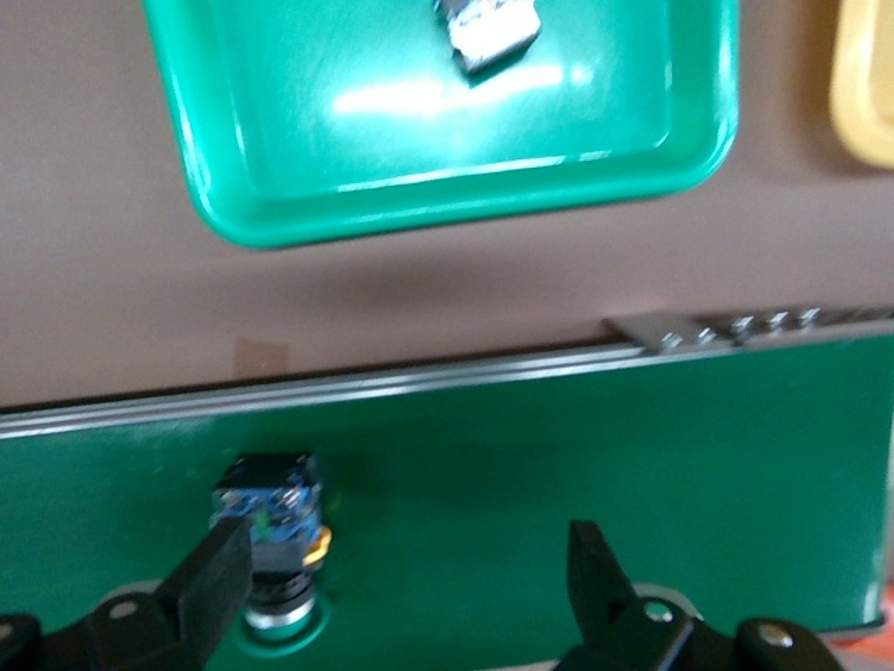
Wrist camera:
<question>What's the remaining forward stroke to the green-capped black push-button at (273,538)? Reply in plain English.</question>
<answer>The forward offset of the green-capped black push-button at (273,538) from the gripper's fingertips along the gripper's axis is 1.8 inches.</answer>
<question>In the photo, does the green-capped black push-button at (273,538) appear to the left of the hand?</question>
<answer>Yes</answer>
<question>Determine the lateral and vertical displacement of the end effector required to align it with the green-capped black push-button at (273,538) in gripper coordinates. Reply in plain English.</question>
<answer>The sideways and vertical offset from the gripper's axis to the green-capped black push-button at (273,538) is 2.3 inches left and 1.0 inches down.</answer>
